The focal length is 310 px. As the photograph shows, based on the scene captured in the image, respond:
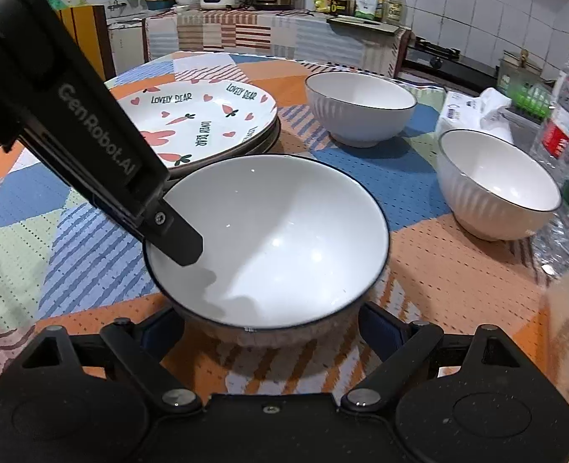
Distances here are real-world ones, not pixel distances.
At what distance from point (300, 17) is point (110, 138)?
4.505 feet

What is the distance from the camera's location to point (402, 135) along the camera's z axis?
1.141 feet

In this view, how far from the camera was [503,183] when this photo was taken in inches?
9.28

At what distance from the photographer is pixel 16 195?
0.250 metres

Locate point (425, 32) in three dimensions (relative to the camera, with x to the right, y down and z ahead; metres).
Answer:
(0.727, -1.009, 1.242)

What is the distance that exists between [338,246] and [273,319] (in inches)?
1.97

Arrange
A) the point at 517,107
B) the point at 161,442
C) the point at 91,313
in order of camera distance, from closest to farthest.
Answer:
the point at 161,442 < the point at 91,313 < the point at 517,107

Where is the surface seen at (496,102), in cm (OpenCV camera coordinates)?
(24.5, -14.8, 27.6)

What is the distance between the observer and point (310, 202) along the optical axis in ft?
0.576

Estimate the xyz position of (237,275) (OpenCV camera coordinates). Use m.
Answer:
(-0.026, 0.024, 0.167)

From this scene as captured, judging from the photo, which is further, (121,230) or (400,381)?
(121,230)

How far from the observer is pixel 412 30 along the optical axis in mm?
1260

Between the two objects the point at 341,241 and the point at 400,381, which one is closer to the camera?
the point at 400,381

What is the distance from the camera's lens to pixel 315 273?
16.3 centimetres

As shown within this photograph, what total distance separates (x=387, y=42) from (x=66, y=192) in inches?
47.85

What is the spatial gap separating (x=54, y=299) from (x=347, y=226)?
0.648 feet

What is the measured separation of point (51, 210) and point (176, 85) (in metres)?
0.198

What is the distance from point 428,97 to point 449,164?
0.335 metres

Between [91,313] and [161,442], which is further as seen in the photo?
[91,313]

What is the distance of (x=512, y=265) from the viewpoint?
207 mm

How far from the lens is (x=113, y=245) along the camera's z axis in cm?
20.9

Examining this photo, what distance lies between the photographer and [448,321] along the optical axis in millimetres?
172

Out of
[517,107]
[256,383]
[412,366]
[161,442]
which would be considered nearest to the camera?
[161,442]
